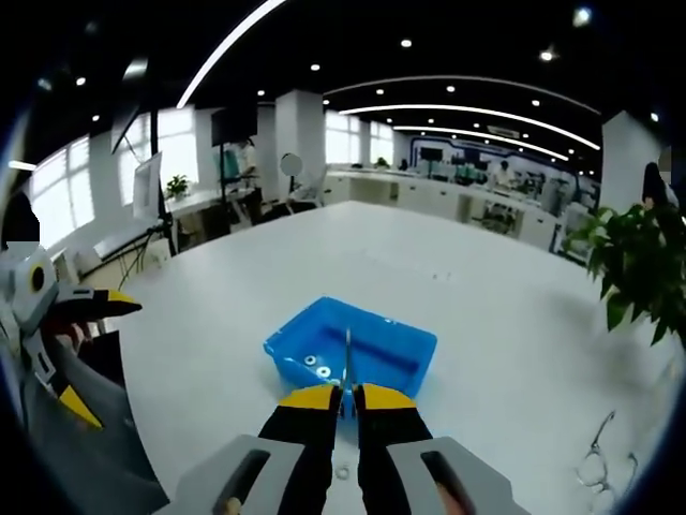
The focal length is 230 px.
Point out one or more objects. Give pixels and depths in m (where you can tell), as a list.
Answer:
- container [397,359]: 0.275 m
- tweezers [348,370]

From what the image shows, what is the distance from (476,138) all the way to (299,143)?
4.554m

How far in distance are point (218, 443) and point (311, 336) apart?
192mm

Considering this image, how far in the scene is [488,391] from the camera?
0.220m

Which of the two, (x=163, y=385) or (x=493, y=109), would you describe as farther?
(x=493, y=109)

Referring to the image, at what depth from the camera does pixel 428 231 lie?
2.509ft

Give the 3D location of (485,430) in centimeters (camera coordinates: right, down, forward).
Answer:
(15.6, 17.2, 17.3)

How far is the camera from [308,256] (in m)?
0.564

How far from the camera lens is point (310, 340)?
302 millimetres

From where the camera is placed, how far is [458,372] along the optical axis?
25.3 cm

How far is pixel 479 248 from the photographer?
2.108ft

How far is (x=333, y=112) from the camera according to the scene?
14.986 feet

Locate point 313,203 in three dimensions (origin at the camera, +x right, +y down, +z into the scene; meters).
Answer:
(-0.310, -0.717, 2.136)

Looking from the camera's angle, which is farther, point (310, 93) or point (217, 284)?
point (310, 93)

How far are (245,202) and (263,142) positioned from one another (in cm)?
262.4

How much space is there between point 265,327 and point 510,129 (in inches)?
239.66

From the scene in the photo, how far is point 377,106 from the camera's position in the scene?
405.4cm

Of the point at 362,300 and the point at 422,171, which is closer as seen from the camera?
the point at 362,300
